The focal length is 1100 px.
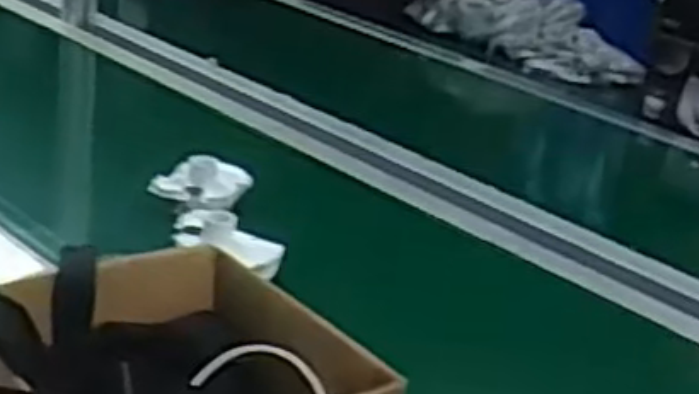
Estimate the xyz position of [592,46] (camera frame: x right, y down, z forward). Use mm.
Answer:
(360, -221, 1651)

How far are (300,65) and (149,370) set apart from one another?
5.039 ft

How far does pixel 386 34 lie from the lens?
1792 millimetres

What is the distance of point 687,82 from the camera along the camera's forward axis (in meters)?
1.412

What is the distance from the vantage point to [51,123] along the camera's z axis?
1.638 meters

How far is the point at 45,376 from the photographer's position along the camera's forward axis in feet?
1.802

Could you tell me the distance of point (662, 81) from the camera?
4.758ft

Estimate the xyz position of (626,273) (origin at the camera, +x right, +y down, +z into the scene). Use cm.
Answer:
(27.5, 7.7, 109.1)

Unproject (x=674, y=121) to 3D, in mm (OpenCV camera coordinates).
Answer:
(420, -96, 1436)

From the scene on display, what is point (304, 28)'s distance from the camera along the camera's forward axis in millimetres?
2127

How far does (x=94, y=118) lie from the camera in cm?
162.6

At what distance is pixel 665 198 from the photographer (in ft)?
4.782

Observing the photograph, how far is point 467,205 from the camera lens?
118.1 cm
